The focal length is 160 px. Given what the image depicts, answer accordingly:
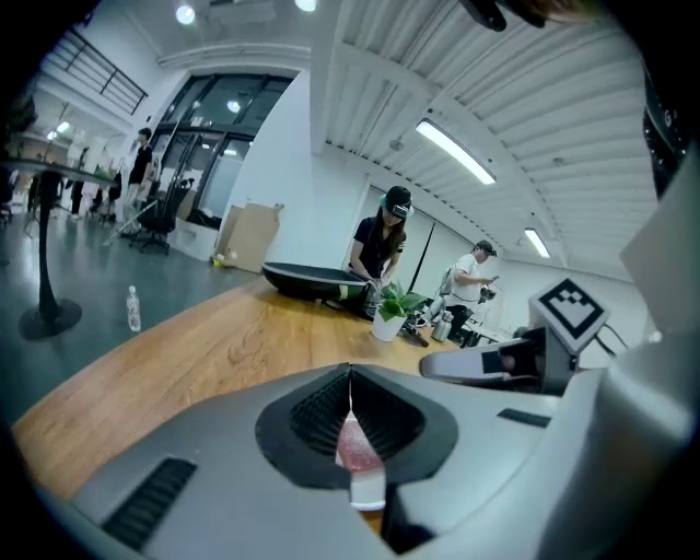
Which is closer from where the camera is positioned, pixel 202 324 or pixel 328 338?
pixel 202 324

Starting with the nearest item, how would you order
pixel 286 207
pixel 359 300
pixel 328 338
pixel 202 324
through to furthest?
pixel 202 324, pixel 328 338, pixel 359 300, pixel 286 207

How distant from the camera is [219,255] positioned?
7.752 ft

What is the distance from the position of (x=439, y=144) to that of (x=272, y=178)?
2.718 m

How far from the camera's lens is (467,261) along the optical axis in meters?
1.695

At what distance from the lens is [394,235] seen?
102.9cm

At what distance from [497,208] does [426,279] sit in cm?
215.7

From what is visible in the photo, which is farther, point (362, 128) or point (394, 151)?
point (394, 151)

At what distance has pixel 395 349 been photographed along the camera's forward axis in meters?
0.499

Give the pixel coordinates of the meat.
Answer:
[356,447]

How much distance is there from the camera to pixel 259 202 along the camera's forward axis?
2646 mm

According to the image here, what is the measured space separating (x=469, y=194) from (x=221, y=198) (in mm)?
4859

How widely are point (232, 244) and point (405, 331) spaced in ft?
10.045

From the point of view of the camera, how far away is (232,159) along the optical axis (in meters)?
2.559

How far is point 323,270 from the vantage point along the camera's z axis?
2.933 feet

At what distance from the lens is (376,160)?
2.682 metres

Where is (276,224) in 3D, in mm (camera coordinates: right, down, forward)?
(-1312, -1004, 2718)

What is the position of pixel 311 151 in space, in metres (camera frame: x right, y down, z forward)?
(-0.717, -2.405, 2.563)
